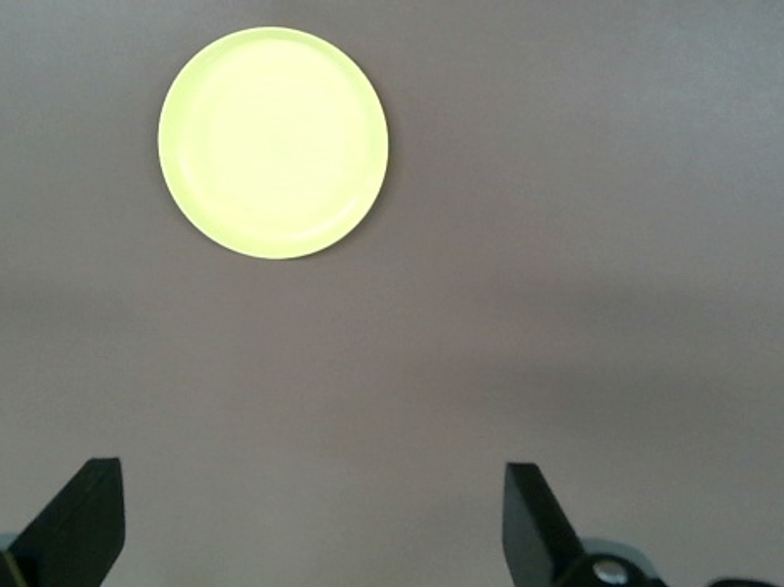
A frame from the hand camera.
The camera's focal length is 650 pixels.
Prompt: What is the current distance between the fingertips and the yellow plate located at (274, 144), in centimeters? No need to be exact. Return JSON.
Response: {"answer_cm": 40}

